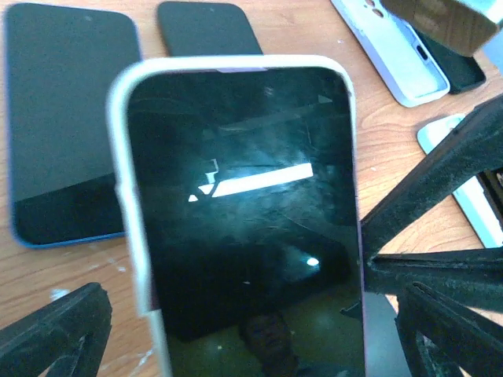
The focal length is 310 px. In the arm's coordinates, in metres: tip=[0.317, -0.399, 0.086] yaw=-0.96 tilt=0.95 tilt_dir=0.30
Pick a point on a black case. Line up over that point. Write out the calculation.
Black case: at (461, 70)
Going straight down, the gripper lands at: (250, 302)
Gap right in the image: about 0.283 m
Gap up in the image: about 0.265 m
Image right, in the arm's axes = (cos(yaw), sin(yaw)) = (cos(-0.96), sin(-0.96)) = (0.574, -0.819)
Image up, in the arm's axes = (-sin(yaw), cos(yaw)) = (0.819, 0.574)
Move = gap right * image right + gap up * image up = 0.283 * (0.574, -0.819) + 0.265 * (0.819, 0.574) = (0.379, -0.080) m
New position = tip + move = (0.317, -0.399) + (0.379, -0.080) = (0.696, -0.479) m
Length of the move = sqrt(0.379^2 + (-0.080)^2) = 0.387 m
Lined up before the move (within 0.02 m)? 0.387 >= 0.02, so no
